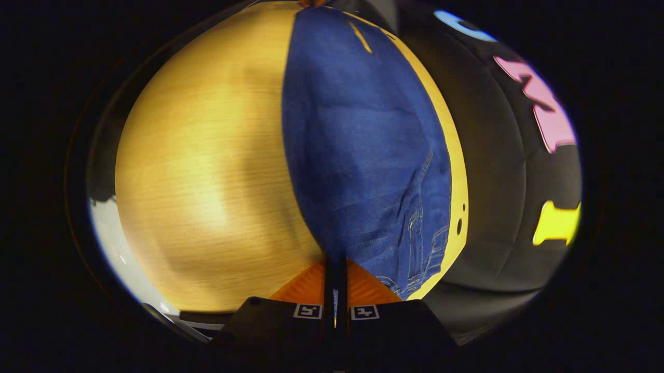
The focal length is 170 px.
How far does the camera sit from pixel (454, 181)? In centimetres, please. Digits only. 35.3
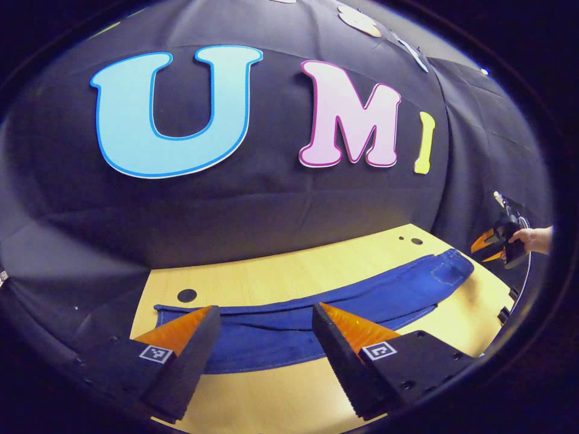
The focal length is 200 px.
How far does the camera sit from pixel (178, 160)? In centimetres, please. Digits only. 29.5
